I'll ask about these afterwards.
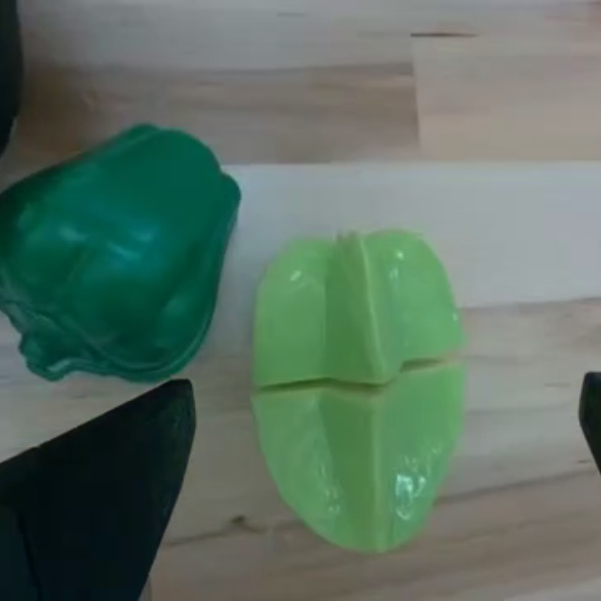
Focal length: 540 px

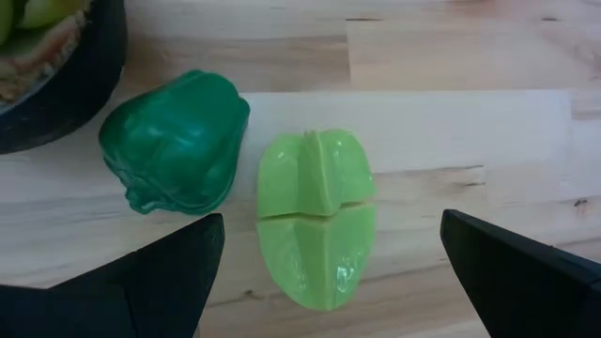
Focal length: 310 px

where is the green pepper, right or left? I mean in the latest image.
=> left
